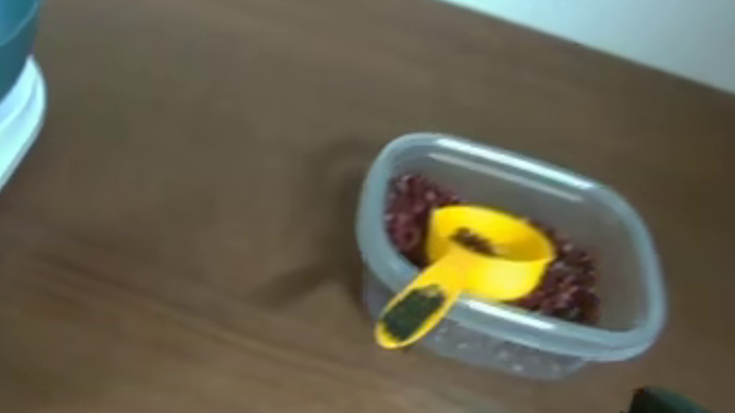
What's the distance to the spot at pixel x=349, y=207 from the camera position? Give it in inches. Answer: Close to 18.3 inches.
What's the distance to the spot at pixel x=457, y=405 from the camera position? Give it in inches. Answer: Close to 15.5 inches.
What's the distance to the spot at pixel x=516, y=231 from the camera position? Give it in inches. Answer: Close to 16.4 inches.
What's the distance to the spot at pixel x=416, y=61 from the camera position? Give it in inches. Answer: Close to 23.5 inches.
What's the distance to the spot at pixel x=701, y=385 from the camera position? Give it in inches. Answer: Close to 18.0 inches.
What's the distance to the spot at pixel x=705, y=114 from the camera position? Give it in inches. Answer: Close to 26.5 inches.
